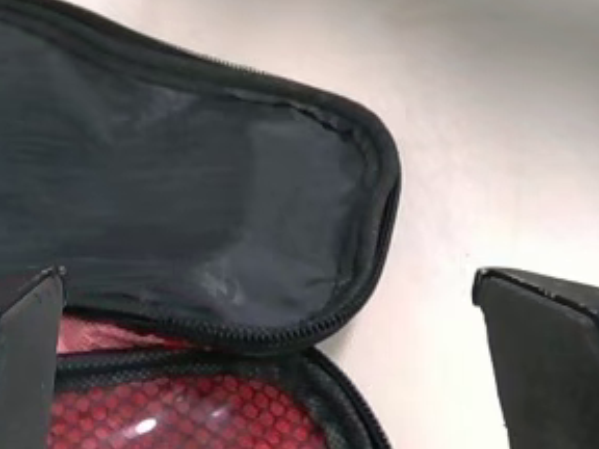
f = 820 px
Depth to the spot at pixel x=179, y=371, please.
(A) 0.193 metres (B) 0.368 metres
(A)
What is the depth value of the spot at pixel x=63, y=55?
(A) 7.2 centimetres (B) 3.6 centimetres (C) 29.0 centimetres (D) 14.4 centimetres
(C)
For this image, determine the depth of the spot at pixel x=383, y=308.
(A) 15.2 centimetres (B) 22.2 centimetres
(B)
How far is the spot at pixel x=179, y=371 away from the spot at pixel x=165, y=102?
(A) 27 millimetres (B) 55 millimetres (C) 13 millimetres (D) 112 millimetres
(D)
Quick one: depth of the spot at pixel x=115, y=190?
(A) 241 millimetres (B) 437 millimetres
(A)
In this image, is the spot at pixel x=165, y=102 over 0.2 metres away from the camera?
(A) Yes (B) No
(A)
